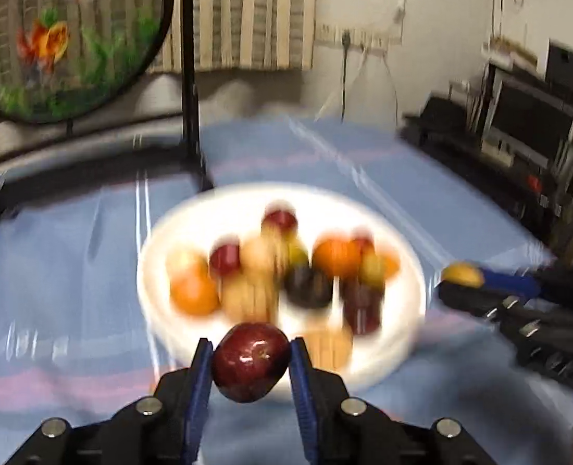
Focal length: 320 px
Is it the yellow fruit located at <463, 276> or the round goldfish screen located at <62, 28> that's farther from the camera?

round goldfish screen

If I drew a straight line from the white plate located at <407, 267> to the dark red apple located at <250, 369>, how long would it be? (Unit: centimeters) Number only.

23.7

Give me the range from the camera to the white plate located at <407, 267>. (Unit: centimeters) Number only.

29.8

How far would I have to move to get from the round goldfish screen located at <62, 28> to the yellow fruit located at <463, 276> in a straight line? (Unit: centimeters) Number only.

48.1

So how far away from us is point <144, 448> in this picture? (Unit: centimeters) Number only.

5.4

